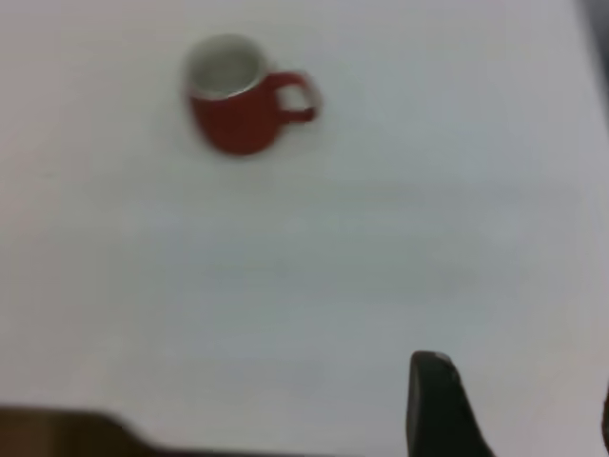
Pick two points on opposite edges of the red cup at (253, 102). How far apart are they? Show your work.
Physical size ≈ 11.0 cm
Opposite edges: (214, 37), (275, 139)
Apparent size = sqrt((275 - 214)^2 + (139 - 37)^2) = 119 px
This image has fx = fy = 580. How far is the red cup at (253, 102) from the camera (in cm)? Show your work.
Depth = focal length * physical size / apparent size = 580 * 11.0 / 119 = 53.6 cm
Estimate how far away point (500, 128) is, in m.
0.563
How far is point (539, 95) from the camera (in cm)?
57.7
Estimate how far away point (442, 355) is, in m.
0.467
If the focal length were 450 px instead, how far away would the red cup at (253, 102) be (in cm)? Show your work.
Depth = focal length * physical size / apparent size = 450 * 11.0 / 119 = 41.6 cm
